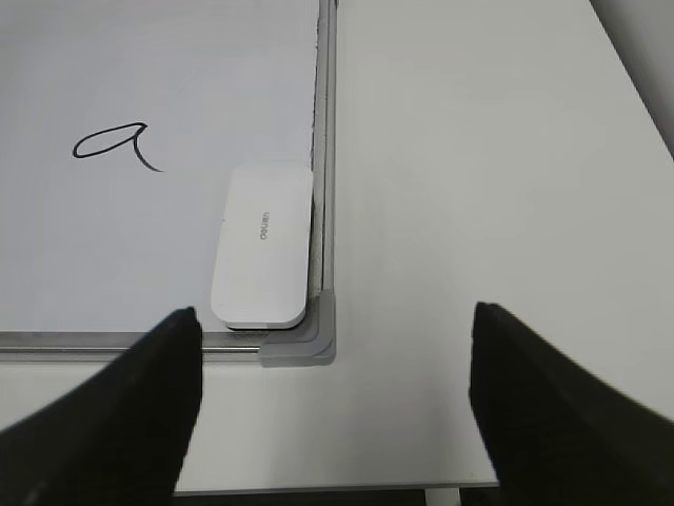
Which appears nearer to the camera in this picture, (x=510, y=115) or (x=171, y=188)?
(x=171, y=188)

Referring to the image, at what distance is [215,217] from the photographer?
38.8cm

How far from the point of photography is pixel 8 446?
0.221 ft

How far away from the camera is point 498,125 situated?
1.450 feet

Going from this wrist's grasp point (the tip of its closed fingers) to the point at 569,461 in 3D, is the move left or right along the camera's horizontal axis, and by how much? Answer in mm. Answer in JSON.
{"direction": "right", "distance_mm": 35}

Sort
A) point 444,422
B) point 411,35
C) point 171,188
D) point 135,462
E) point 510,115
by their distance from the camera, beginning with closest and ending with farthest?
point 135,462, point 444,422, point 171,188, point 510,115, point 411,35

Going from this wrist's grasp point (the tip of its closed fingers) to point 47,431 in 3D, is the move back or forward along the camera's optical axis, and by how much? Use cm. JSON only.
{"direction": "back", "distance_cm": 5.0}

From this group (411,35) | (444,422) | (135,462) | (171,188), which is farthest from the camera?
(411,35)

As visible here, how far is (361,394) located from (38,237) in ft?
0.853

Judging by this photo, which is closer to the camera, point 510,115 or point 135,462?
point 135,462

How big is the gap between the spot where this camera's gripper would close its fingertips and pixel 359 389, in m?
0.207

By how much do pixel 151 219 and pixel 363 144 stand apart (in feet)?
0.588

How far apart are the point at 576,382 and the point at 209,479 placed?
25.8cm

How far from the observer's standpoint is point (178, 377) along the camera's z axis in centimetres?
10.1

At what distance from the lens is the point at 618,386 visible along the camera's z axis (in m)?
0.312

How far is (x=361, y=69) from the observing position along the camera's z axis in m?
0.489

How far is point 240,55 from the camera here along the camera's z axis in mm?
498

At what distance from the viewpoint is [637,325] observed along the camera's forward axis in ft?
1.097

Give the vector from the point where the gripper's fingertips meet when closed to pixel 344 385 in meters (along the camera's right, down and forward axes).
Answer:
(0.004, 0.067, 0.196)

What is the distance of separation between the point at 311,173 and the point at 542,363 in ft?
1.013

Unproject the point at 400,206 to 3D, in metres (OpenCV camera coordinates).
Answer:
(0.047, -0.021, 0.395)

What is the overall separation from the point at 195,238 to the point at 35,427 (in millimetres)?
312

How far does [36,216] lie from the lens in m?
0.392

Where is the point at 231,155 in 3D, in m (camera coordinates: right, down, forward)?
(-0.089, -0.064, 0.423)

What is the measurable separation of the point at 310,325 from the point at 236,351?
4.8cm

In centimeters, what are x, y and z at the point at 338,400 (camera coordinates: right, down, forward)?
(-0.1, 10.0, 31.2)
